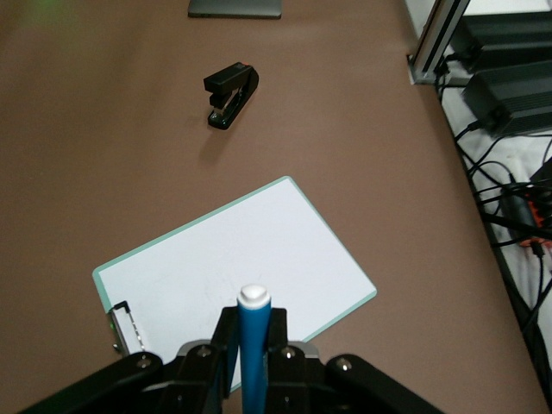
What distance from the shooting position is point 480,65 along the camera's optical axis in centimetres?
66.3

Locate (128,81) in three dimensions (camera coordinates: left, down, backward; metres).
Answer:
(0.286, -0.242, -0.631)

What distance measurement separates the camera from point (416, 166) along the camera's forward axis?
0.549 metres

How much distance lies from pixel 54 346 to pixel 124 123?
36.1 centimetres

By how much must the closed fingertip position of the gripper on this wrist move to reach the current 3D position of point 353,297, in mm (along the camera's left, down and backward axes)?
(-108, 55, -268)

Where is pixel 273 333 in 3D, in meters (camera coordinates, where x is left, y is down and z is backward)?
(0.002, 0.051, -0.135)

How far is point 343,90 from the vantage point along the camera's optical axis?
0.638m

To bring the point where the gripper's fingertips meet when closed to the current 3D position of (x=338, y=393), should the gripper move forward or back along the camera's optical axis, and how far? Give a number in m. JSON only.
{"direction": "back", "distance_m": 0.059}

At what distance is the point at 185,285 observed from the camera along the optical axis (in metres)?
0.431

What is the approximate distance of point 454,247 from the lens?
1.562 ft

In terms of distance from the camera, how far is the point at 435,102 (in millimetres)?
632

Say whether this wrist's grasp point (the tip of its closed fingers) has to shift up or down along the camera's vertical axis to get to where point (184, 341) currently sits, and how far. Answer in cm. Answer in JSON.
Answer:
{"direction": "down", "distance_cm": 9.8}

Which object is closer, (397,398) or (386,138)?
(397,398)

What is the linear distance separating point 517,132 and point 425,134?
16.4 cm

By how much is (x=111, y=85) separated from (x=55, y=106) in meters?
0.103

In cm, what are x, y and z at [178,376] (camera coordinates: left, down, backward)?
(3.2, 5.4, -10.5)

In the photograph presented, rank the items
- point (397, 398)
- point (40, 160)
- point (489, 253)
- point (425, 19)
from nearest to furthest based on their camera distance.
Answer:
1. point (397, 398)
2. point (489, 253)
3. point (40, 160)
4. point (425, 19)

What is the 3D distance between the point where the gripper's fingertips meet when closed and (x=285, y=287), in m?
0.276

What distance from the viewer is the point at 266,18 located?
0.756 meters

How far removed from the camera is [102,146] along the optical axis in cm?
54.8

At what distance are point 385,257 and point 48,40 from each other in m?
0.787

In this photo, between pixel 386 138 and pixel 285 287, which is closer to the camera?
pixel 285 287

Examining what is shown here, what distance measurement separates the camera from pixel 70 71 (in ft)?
2.104

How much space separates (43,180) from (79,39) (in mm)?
366

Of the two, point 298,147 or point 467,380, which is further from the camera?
point 298,147

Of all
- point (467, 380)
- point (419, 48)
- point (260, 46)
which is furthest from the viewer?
point (260, 46)

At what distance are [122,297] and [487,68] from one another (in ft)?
2.548
